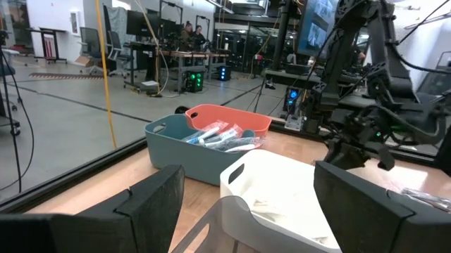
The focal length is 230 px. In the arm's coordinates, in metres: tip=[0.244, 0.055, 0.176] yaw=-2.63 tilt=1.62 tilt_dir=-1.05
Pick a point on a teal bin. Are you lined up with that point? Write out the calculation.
Teal bin: pixel (204, 161)
Spot straight below the gripper: below the image
Error right in the image ≈ -0.036 m
Error up in the image ≈ 0.259 m
Image right, in the arm's axes = (cos(yaw), sin(yaw)) = (cos(-2.63), sin(-2.63)) = (-0.872, -0.490)
Image up, in the arm's axes = (-sin(yaw), cos(yaw)) = (0.490, -0.872)
Move = error right × image right + error up × image up = -0.036 × (-0.872, -0.490) + 0.259 × (0.490, -0.872) = (0.158, -0.208) m
New position = tip + move = (0.244, 0.055) + (0.158, -0.208) = (0.402, -0.153) m
Distance to move = √(0.158² + (-0.208)²) = 0.261 m
Lined up (within 0.02 m)? 0.261 ≥ 0.02, so no
